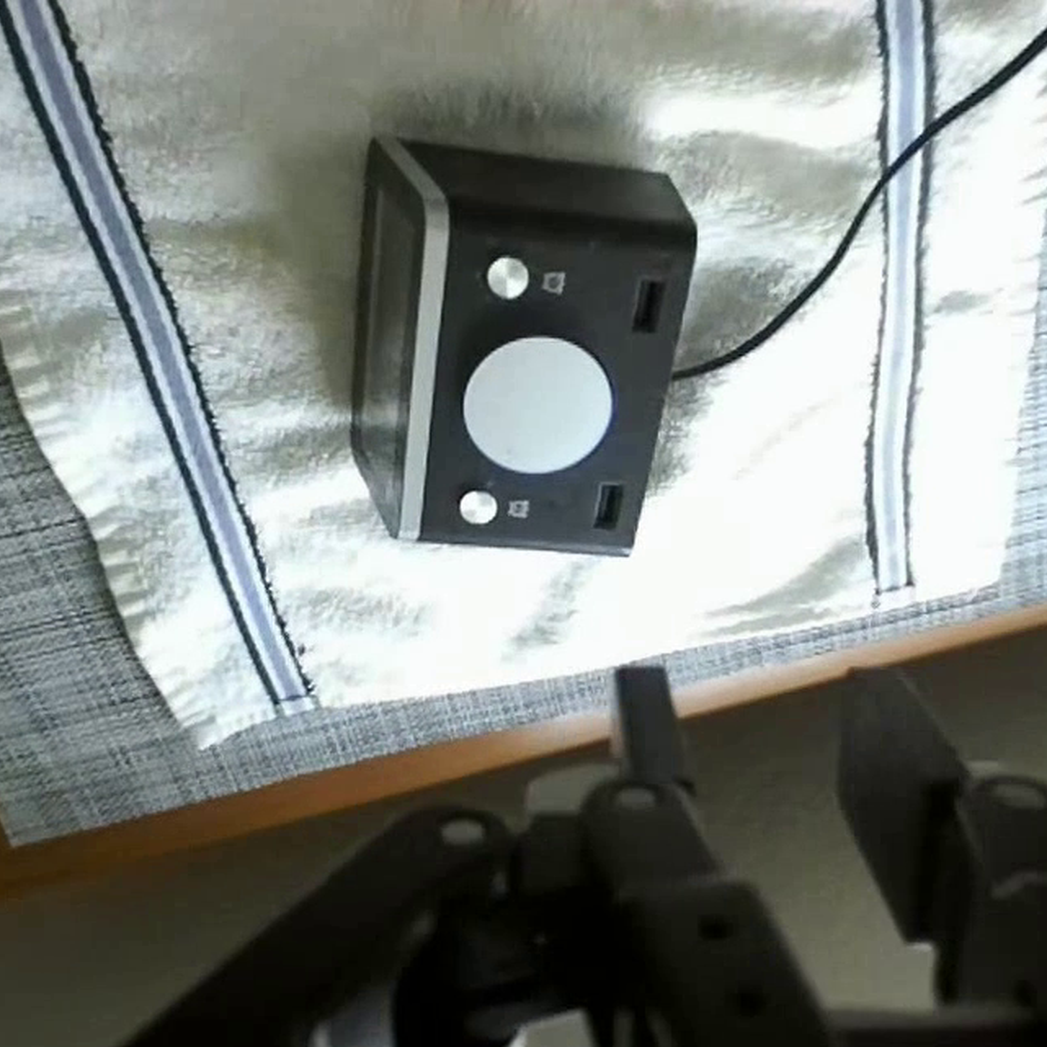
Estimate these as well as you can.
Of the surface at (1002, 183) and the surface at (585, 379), the surface at (585, 379) is higher.
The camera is 360 mm above the table.
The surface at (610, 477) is 68 mm above the table.
